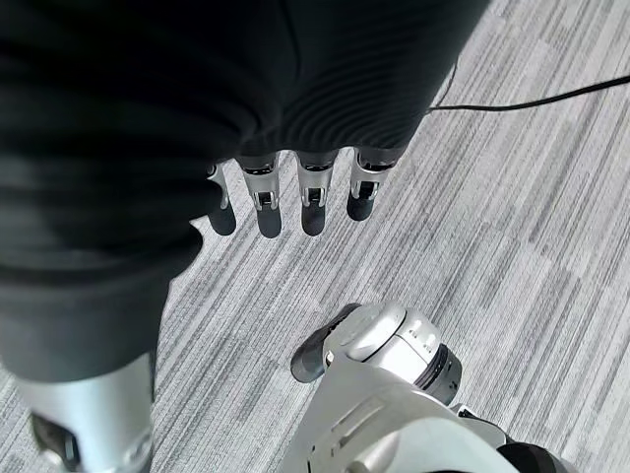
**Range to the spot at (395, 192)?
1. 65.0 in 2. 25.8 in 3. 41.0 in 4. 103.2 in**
2

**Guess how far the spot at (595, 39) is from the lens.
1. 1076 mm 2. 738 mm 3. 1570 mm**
2

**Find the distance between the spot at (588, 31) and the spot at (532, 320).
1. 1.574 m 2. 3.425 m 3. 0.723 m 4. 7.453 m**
3

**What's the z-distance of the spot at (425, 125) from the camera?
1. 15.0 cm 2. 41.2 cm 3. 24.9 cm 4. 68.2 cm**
4

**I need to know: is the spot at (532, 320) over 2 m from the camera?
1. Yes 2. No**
2

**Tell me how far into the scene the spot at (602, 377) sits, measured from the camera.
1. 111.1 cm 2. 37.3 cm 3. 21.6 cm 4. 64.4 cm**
4

